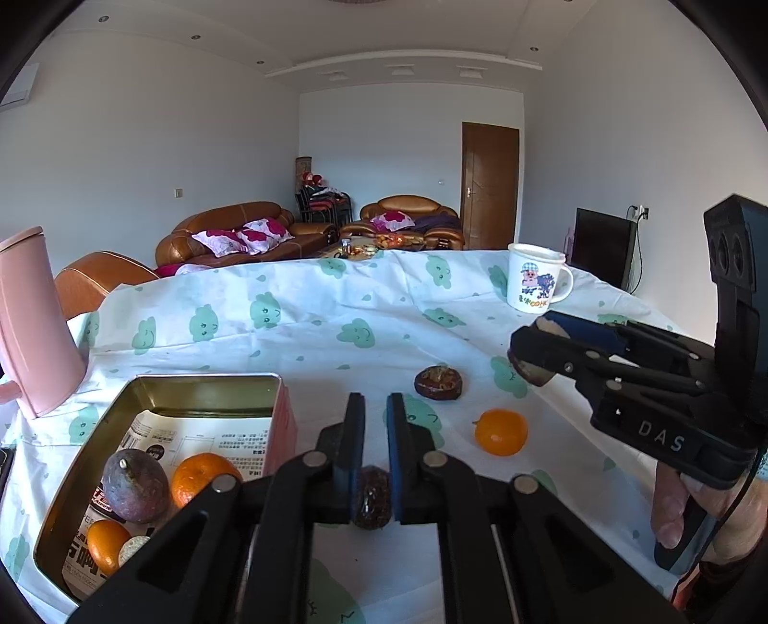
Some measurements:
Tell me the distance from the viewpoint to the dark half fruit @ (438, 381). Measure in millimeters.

245

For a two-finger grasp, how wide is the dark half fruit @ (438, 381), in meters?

0.043

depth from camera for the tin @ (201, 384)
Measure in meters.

0.202

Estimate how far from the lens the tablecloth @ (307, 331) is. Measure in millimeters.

364

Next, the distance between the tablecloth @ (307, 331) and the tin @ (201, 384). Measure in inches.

6.9

